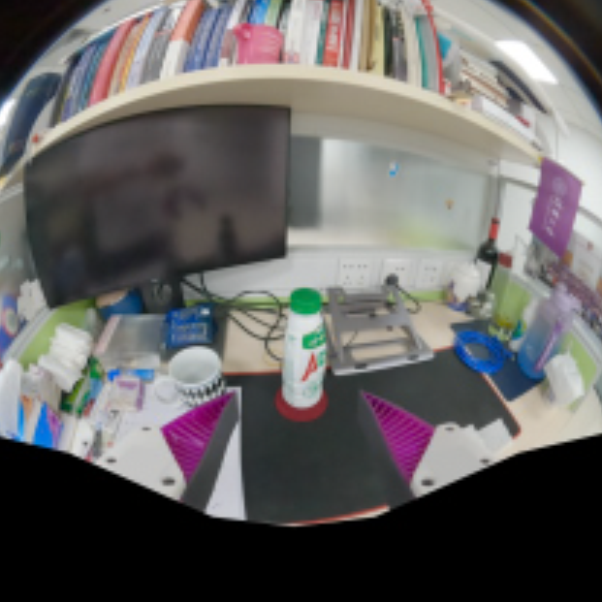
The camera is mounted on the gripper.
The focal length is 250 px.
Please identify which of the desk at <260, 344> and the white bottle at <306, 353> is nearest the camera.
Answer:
the white bottle
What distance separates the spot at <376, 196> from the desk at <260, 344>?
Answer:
approximately 17.6 inches
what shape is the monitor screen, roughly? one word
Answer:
Rectangular
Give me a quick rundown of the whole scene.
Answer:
It's a cluttered office desk seen through a wide fisheye lens, with a dark monitor on the left and a shelf full of books above. A white bottle with a green cap stands on a black mat in the middle, with a mug, papers, cables and a metal stand around it. Two gripper fingers with purple ribbed pads reach in from the bottom.
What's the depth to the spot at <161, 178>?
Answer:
approximately 13.8 inches
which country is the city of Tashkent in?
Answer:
Uzbekistan
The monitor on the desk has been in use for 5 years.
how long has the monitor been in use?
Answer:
5 years
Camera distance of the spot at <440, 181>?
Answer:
approximately 22.1 inches
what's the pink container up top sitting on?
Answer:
The shelf, in front of the books
